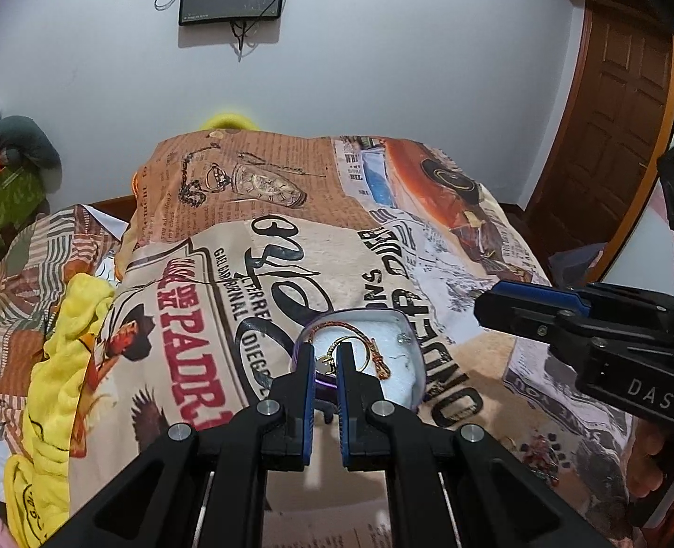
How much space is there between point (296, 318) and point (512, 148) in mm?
2029

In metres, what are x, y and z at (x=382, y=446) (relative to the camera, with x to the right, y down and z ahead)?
(0.013, 0.046, 0.067)

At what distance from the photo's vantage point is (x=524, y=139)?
60.51 inches

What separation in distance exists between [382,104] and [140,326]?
4.555 feet

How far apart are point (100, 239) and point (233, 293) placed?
664 mm

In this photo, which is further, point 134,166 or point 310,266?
point 134,166

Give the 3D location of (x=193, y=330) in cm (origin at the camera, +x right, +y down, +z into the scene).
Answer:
(-11.6, 4.6, 20.9)

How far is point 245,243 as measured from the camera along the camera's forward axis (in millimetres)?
336

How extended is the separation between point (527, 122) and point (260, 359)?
2132mm

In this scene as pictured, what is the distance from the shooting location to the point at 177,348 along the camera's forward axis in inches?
7.36

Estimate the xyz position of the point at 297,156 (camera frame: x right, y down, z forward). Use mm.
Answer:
(-85, -257, 593)

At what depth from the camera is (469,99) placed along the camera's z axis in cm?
127.3

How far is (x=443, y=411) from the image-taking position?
192 mm

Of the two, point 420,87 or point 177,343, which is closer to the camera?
point 177,343

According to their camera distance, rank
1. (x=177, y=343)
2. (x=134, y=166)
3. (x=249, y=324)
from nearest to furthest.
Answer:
(x=177, y=343) → (x=249, y=324) → (x=134, y=166)

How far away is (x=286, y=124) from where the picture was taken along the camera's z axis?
117.1cm

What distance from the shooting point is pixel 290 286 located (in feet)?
0.84

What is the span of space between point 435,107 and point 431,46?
0.35m

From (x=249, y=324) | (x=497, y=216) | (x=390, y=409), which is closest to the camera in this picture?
(x=390, y=409)

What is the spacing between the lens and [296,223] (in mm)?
357

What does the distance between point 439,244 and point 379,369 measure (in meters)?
0.28

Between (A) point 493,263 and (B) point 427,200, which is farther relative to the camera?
(B) point 427,200

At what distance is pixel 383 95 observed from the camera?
1.18 metres
